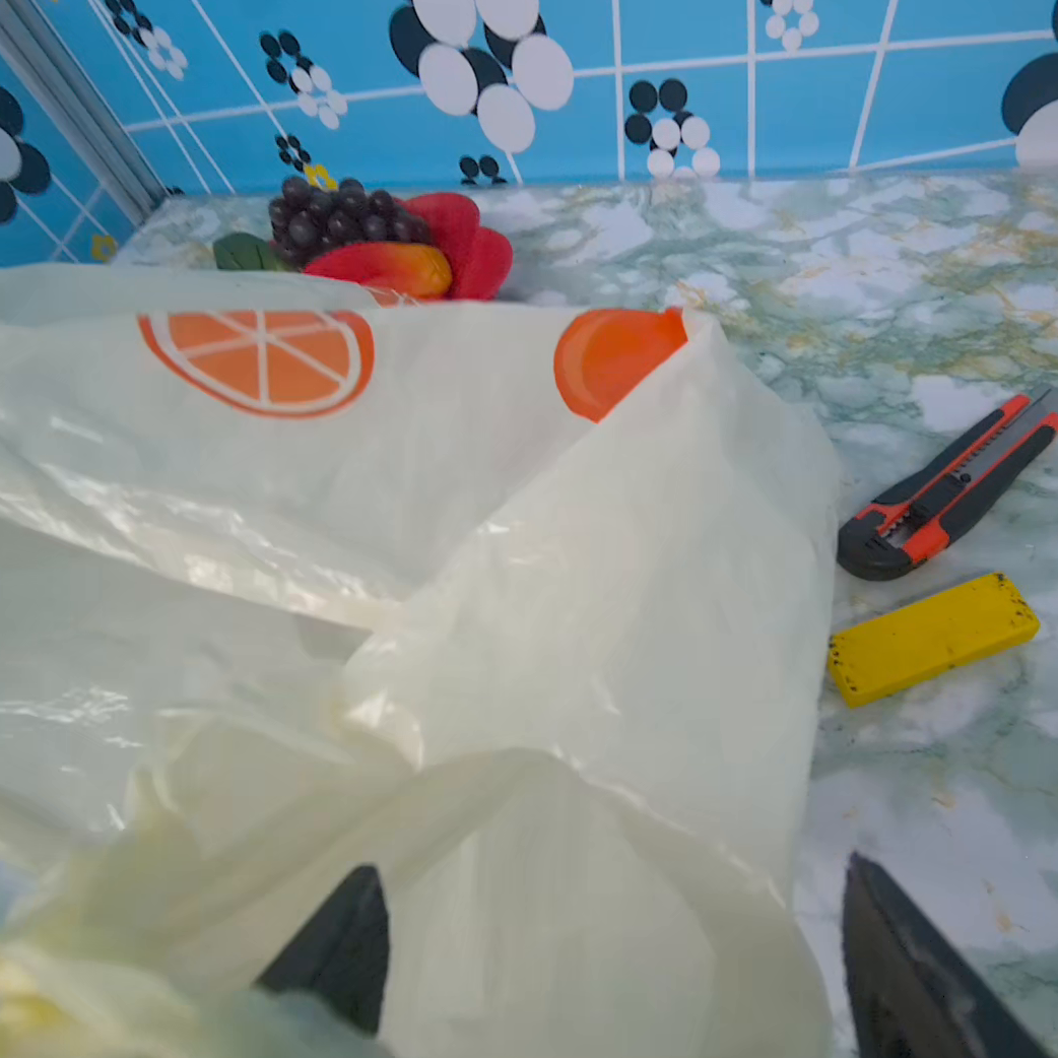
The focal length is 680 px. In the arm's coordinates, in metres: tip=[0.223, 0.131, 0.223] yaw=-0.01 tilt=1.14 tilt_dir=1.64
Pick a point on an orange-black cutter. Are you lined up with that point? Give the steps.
Orange-black cutter: at (933, 505)
Spot straight below the gripper: (706, 1011)
Offset right in the picture ~ 0.133 m
Offset up in the picture ~ 0.190 m
Picture right, in the arm's axes = (cos(yaw), sin(yaw)) = (cos(-0.01), sin(-0.01)) = (1.000, -0.010)
Picture up, in the arm's axes = (-sin(yaw), cos(yaw)) = (0.010, 1.000)
Move = offset right * picture right + offset up * picture up = 0.133 * (1.000, -0.010) + 0.190 * (0.010, 1.000) = (0.135, 0.189) m
Goal = tip + move = (0.223, 0.131) + (0.135, 0.189) = (0.358, 0.320) m
Distance to move = sqrt(0.135**2 + 0.189**2) = 0.232 m
Lined up (within 0.02 m)? 0.232 >= 0.02, so no
